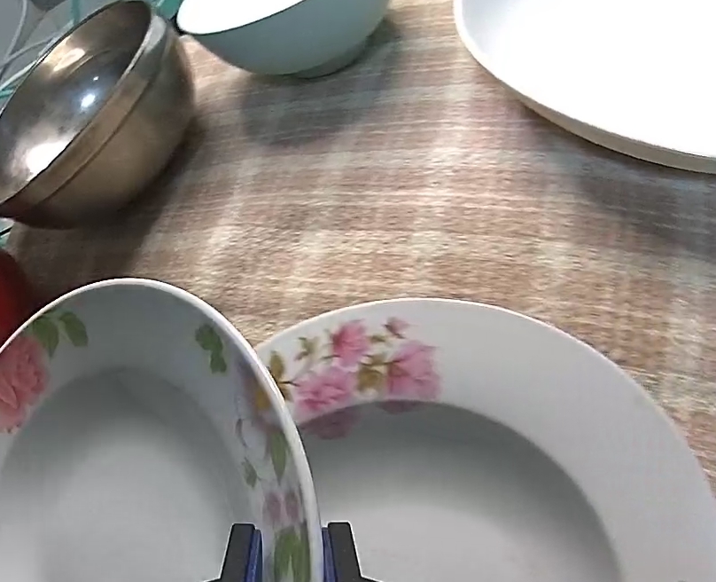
Operator: Using depth, how far is the spot at pixel 497,42 from the spot at pixel 630,578? Tell me briefly.
Robot: I get 20.2 cm.
Operator: Is the spot at pixel 540,475 or the spot at pixel 588,337 the nearer one? Tell me briefly.
Robot: Pretty sure it's the spot at pixel 540,475.
Operator: distance camera the spot at pixel 630,578
Tell me briefly.
Robot: It's 11.6 cm away.
Operator: which is deeper the spot at pixel 497,42 or the spot at pixel 192,499
Tell me briefly.
Robot: The spot at pixel 497,42 is the farther one.
Operator: Between the spot at pixel 289,533 and the spot at pixel 560,346, what's closest to the camera? Tell me briefly.
Robot: The spot at pixel 289,533 is closer.
Operator: Distance, the spot at pixel 588,337 to the spot at pixel 289,533? Tell me briefly.
Robot: 11.2 cm
Operator: Using depth, how far is the spot at pixel 540,475 from the spot at pixel 192,499? Tell me briefly.
Robot: It's about 10.1 cm.
